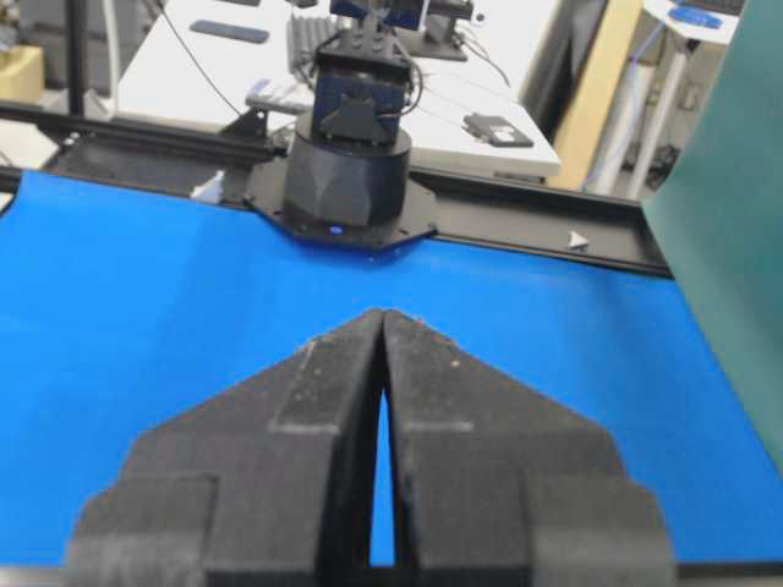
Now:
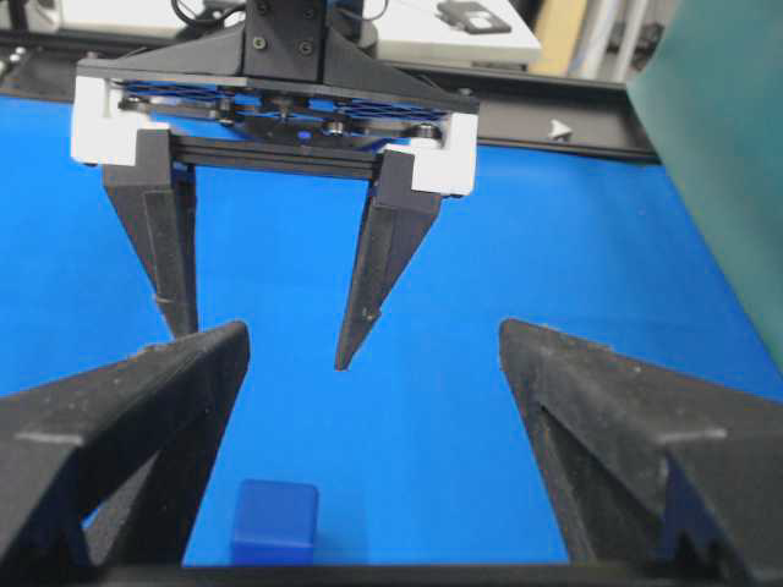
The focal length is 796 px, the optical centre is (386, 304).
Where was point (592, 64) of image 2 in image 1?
[608, 180]
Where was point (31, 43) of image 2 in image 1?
[85, 129]
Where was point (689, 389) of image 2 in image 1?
on the gripper
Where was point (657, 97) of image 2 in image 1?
[671, 216]
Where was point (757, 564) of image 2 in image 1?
on the gripper
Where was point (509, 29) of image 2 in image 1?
[531, 145]
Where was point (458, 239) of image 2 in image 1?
[476, 337]
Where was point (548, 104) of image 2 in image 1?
[567, 216]
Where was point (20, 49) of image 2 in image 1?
[74, 134]
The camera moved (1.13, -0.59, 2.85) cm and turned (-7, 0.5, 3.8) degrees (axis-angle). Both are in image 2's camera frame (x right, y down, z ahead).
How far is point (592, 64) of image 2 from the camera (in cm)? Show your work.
In image 1: (608, 180)
Lens distortion: small
Corrected for the turn = (608, 180) rotated by (7, -0.5, -3.8) degrees = (594, 64)
Disparity in x = 594 − 592 = 2 px, too small to triangulate
Depth ≈ 248.4 cm
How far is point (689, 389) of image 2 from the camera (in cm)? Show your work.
In image 1: it moves with the camera, so can't triangulate
Depth ≈ 10.9 cm
